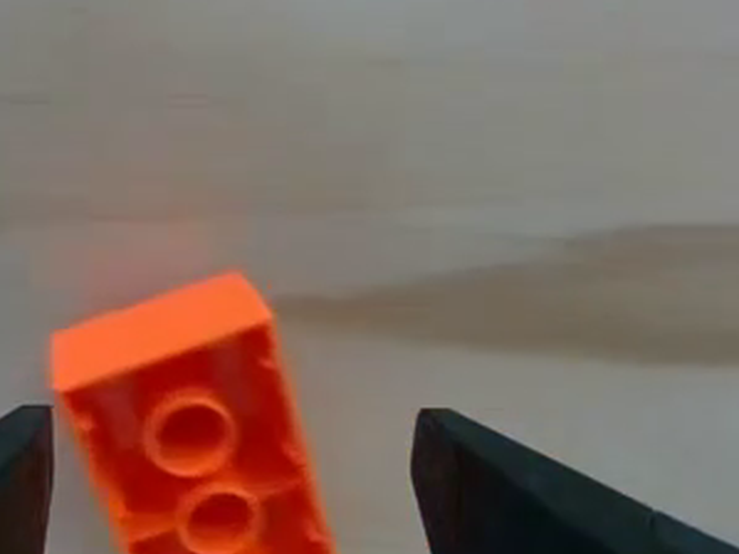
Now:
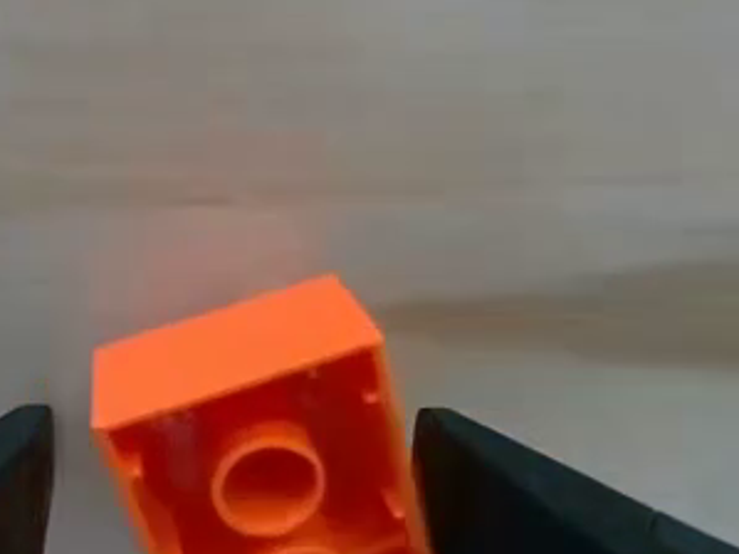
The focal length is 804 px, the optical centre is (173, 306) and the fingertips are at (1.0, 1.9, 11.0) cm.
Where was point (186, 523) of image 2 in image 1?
[126, 467]
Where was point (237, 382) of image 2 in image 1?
[164, 353]
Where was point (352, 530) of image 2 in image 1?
[257, 472]
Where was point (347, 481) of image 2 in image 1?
[252, 432]
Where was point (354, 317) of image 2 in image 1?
[253, 302]
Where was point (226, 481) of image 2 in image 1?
[157, 432]
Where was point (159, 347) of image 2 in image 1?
[95, 333]
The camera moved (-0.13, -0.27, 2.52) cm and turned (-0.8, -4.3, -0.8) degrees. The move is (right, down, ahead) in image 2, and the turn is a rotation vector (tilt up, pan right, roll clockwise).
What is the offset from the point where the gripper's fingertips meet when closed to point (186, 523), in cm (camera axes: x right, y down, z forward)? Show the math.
Same point in image 1: (126, 467)
Lens distortion: small
Without the rotation = (126, 467) rotated by (0.8, 4.3, 0.8) degrees = (184, 455)
Shift in y = 455 - 523 = -68 px
Pixels from centre = 455 - 306 = 149 px
Depth = (focal length * move down - pixels from centre * move ahead) / shift = (804 * (-0.27) - 149 * 2.52) / (-68) = (-217.08 - 375.48) / (-68) = -592.56 / (-68) = 8.7 cm
Right of the camera = (x - centre x) * depth / focal length = (186 - 173) * 8.7 / 804 = 0.1 cm
Down from the camera = (y - centre y) * depth / focal length = (523 - 306) * 8.7 / 804 = 2.3 cm
From the fingertips = (right, down, depth) - fingertips = (0.1, 2.3, 8.7) - (1.0, 1.9, 11.0) = (-0.9, 0.4, -2.3) cm
Between the fingers? yes
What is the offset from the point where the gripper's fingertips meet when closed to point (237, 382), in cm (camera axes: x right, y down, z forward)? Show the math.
Same point in image 1: (164, 353)
Lens distortion: small
Without the rotation = (164, 353) rotated by (0.8, 4.3, 0.8) degrees = (224, 342)
Shift in y = 342 - 382 = -40 px
Pixels from centre = 342 - 306 = 36 px
Depth = (focal length * move down - pixels from centre * move ahead) / shift = (804 * (-0.27) - 36 * 2.52) / (-40) = (-217.08 - 90.72) / (-40) = -307.8 / (-40) = 7.7 cm
Right of the camera = (x - centre x) * depth / focal length = (237 - 173) * 7.7 / 804 = 0.6 cm
Down from the camera = (y - centre y) * depth / focal length = (382 - 306) * 7.7 / 804 = 0.7 cm
From the fingertips = (right, down, depth) - fingertips = (0.6, 0.7, 7.7) - (1.0, 1.9, 11.0) = (-0.4, -1.2, -3.3) cm
Between the fingers? no
